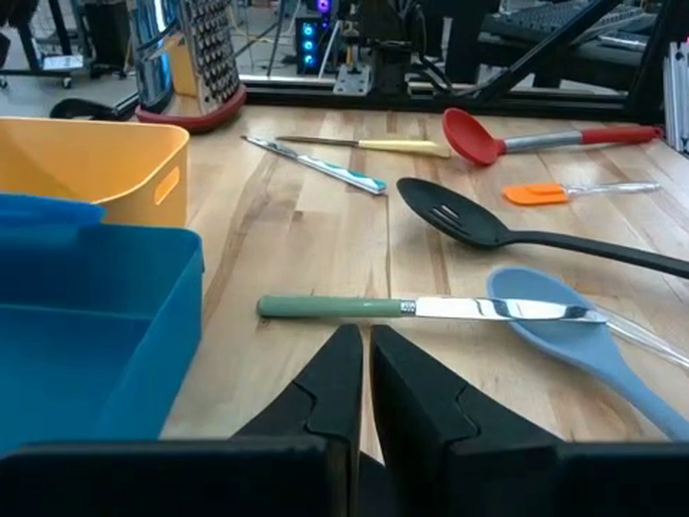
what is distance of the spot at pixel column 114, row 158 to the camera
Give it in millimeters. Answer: roughly 372 mm
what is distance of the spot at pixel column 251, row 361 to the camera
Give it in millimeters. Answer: roughly 269 mm
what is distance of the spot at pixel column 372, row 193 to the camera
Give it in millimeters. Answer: roughly 439 mm
